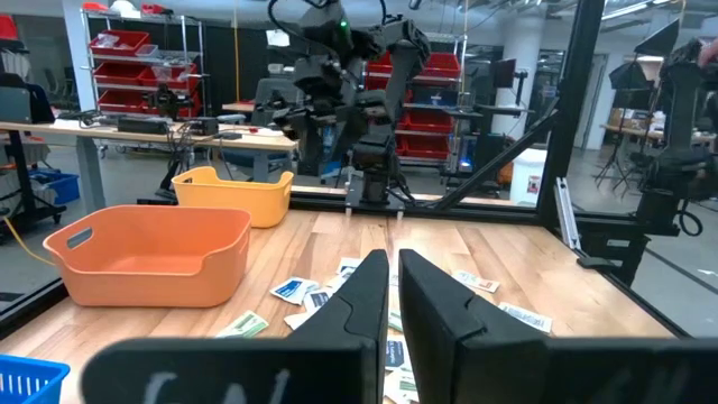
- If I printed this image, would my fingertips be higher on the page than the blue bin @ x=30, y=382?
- Yes.
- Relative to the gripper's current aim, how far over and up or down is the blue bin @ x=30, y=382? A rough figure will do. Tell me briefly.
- Roughly 24 centimeters to the left and 15 centimeters down.
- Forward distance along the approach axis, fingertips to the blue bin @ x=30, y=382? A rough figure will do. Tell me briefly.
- 10 centimeters ahead.
